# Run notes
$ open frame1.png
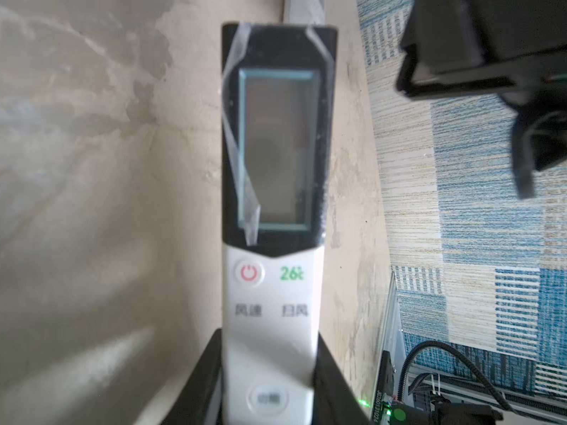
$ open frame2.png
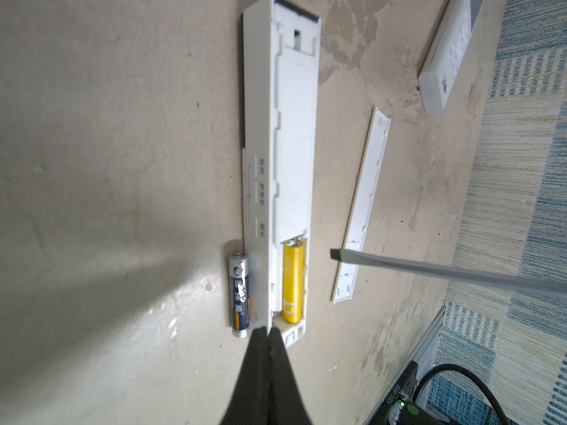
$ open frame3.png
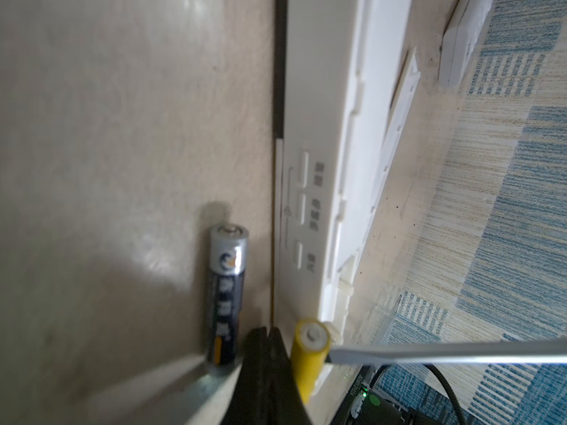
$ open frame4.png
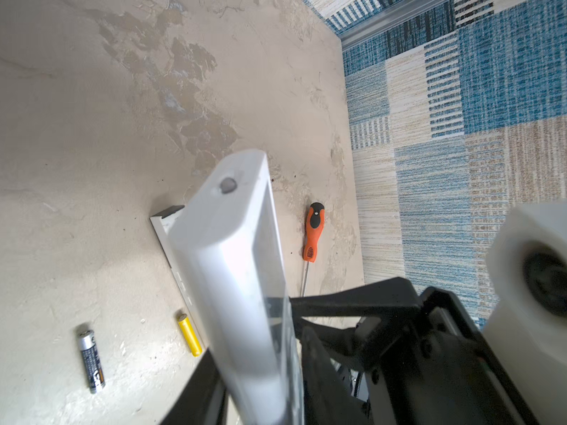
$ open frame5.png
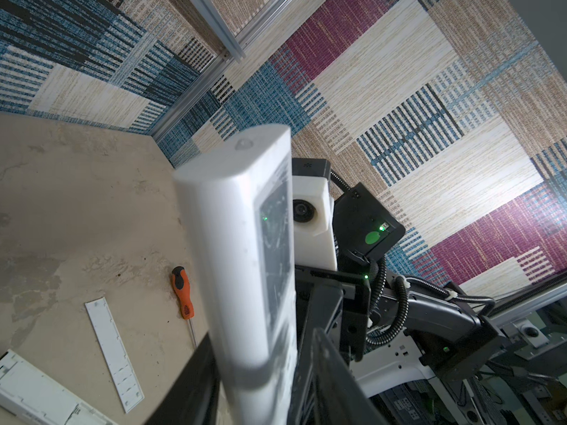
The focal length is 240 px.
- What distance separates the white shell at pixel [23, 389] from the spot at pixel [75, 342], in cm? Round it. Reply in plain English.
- It's about 8 centimetres.
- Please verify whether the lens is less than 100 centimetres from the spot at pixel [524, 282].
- yes
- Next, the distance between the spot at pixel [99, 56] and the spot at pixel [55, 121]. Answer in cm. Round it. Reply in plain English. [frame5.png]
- approx 16 centimetres
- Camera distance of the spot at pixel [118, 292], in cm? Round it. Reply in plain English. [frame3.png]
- Its depth is about 5 centimetres.
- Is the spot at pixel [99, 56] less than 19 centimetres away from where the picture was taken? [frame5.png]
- no
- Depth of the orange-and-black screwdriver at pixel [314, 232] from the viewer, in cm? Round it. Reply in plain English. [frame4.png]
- It's about 43 centimetres away.
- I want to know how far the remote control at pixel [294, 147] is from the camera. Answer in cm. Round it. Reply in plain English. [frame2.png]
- Close to 11 centimetres.
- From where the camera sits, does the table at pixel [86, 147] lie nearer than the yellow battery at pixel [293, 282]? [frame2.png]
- yes
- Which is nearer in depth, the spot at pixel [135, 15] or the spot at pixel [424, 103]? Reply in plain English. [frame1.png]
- The spot at pixel [135, 15] is in front.
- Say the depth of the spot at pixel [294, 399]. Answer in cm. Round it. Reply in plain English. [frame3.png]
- Its depth is about 6 centimetres.
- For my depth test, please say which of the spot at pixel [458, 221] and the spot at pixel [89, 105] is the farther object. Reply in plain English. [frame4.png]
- Probably the spot at pixel [458, 221].
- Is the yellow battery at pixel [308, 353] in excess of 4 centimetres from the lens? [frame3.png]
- yes
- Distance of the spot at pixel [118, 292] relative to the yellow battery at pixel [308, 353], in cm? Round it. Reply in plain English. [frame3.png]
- It comes to 5 centimetres.
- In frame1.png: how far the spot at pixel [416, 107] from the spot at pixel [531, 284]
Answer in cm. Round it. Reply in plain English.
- 39 centimetres or so.
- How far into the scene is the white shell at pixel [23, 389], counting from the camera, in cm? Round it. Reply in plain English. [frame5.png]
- The depth is 22 centimetres.
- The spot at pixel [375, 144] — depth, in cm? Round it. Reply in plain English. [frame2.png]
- Estimated at 20 centimetres.
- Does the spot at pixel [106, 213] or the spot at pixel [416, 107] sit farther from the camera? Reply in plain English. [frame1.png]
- The spot at pixel [416, 107] lies farther out.
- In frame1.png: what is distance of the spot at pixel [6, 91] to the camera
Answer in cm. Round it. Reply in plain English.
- That's 6 centimetres.
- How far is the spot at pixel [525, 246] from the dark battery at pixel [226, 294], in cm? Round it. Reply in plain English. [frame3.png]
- Roughly 64 centimetres in a straight line.
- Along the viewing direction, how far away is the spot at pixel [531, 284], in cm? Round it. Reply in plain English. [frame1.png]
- The spot at pixel [531, 284] sits about 50 centimetres away.
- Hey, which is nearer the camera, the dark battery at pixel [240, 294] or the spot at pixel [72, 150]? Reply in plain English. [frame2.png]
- The spot at pixel [72, 150] is in front.
